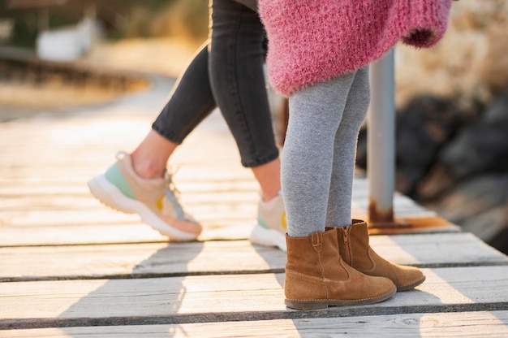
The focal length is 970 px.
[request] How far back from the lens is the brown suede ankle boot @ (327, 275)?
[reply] 1.76 m
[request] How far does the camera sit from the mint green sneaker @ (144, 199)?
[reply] 2.12 m
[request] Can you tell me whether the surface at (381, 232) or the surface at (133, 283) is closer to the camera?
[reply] the surface at (133, 283)
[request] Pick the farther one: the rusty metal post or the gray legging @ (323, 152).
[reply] the rusty metal post
